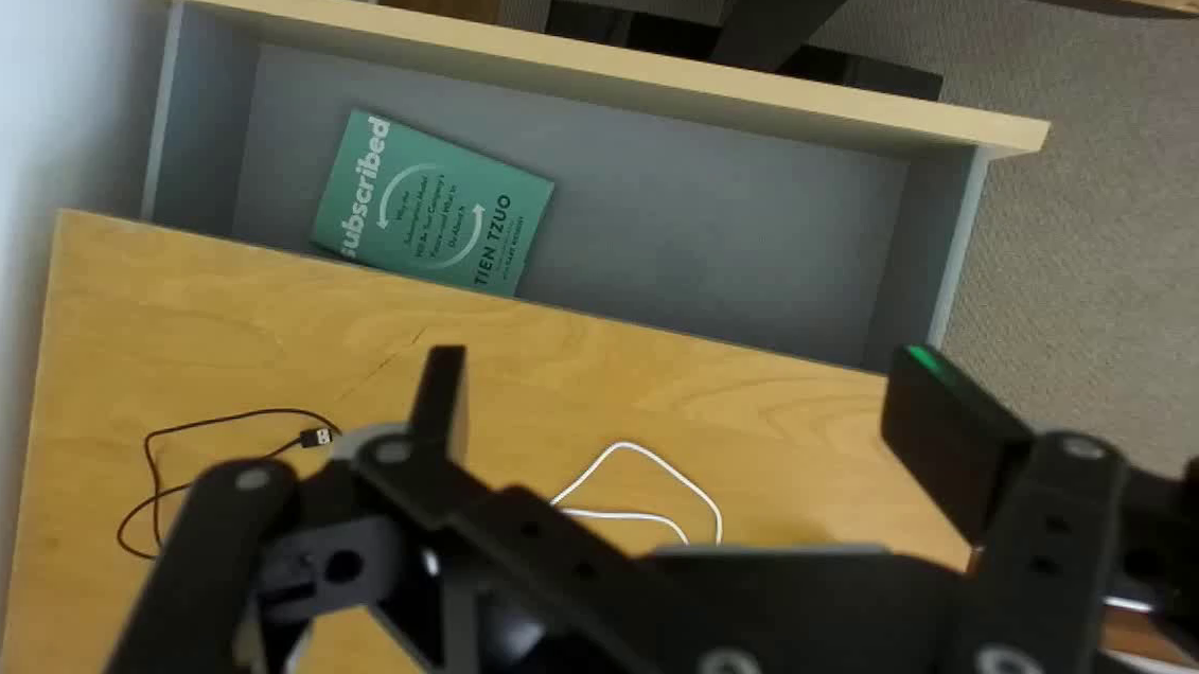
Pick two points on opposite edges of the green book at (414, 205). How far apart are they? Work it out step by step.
Actual size ~ 23.6 cm
Opposite edges: (330, 175), (531, 247)
Apparent size = sqrt((531 - 330)**2 + (247 - 175)**2) = 214 px
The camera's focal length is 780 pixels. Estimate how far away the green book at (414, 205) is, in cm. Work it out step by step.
Distance from the camera = focal length * actual size / apparent size = 780 * 23.6 / 214 = 86.0 cm
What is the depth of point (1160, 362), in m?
1.26
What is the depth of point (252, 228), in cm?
89.3
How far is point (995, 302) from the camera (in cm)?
128.5
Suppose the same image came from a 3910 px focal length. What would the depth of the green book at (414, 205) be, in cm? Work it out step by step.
Distance from the camera = focal length * actual size / apparent size = 3910 * 23.6 / 214 = 431.2 cm
